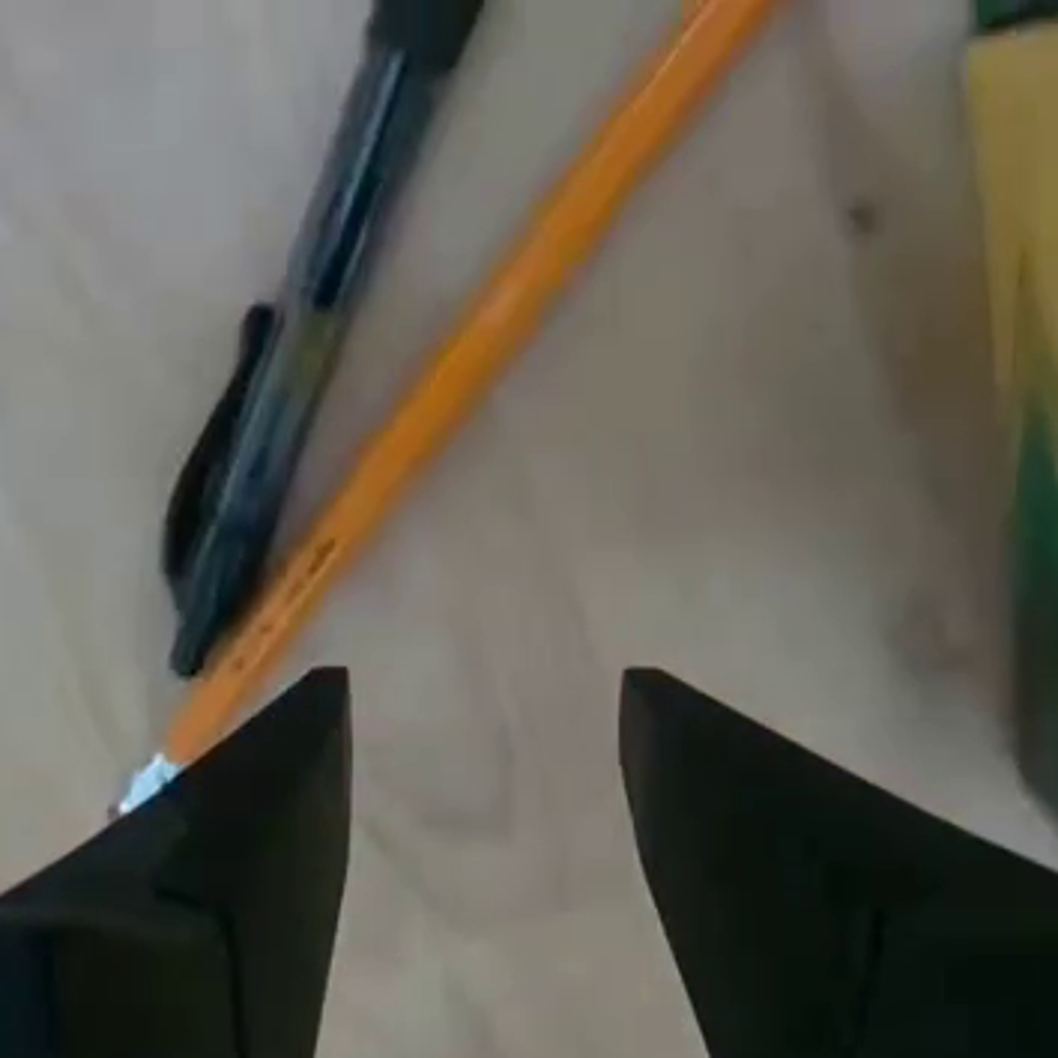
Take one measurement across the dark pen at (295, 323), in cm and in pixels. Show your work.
Real size: about 1.3 cm
Endpoints: (251, 307), (341, 341)
Apparent size = sqrt((341 - 251)^2 + (341 - 307)^2) = 96 px
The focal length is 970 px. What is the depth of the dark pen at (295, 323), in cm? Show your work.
Distance = focal length * real size / apparent size = 970 * 1.3 / 96 = 13.1 cm
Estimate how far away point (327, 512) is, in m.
0.136
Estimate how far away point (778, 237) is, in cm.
11.7
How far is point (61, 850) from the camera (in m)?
0.166
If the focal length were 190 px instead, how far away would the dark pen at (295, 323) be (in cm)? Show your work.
Distance = focal length * real size / apparent size = 190 * 1.3 / 96 = 2.6 cm
